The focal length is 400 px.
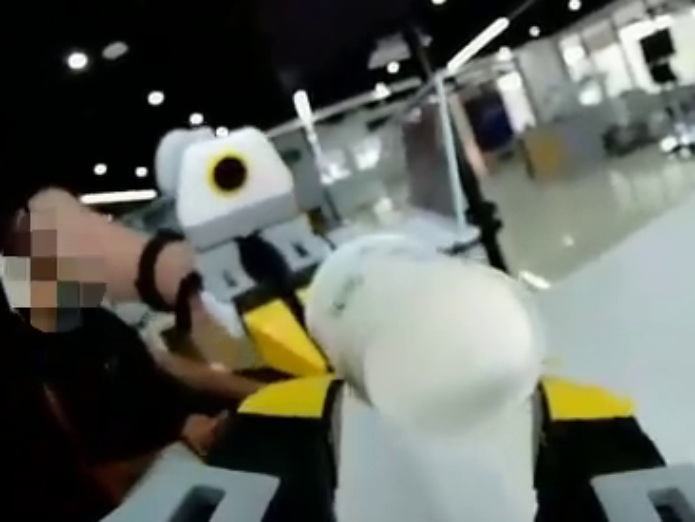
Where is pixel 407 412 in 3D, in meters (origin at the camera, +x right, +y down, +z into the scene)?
(0.013, 0.038, 0.094)

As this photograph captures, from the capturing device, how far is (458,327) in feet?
0.310

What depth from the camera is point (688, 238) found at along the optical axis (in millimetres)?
504

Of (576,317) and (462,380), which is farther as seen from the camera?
(576,317)

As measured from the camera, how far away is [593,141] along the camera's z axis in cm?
421.2

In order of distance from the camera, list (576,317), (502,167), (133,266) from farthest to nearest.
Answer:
(502,167), (576,317), (133,266)

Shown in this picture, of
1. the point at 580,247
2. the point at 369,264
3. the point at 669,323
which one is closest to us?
the point at 369,264

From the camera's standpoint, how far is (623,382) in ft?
1.108

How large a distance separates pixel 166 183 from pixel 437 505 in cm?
34.7

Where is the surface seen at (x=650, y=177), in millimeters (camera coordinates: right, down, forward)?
(3104, -793, 3252)

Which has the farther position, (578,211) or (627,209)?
(578,211)

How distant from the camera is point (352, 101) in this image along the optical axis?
5.556 metres

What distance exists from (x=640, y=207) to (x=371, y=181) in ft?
11.741

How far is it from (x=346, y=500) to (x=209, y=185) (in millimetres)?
339

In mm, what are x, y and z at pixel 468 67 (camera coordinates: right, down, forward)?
(1640, -2734, 5040)

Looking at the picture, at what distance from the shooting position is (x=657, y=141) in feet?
12.426

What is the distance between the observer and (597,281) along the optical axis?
1.836 feet

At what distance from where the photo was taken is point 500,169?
17.069ft

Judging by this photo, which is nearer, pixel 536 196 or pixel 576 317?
pixel 576 317

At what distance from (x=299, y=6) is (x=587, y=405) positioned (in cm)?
82.6

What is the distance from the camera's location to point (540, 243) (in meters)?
3.180

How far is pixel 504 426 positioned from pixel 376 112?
5623 millimetres

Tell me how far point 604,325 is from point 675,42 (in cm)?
449.9
